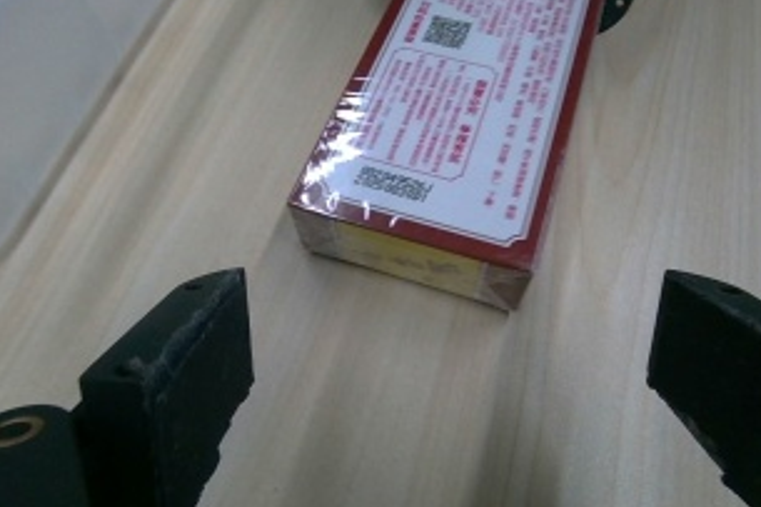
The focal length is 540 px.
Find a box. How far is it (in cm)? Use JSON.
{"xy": [420, 198], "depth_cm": 12.7}
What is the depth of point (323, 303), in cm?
14.2
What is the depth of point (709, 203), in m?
0.163
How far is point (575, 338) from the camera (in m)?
0.141
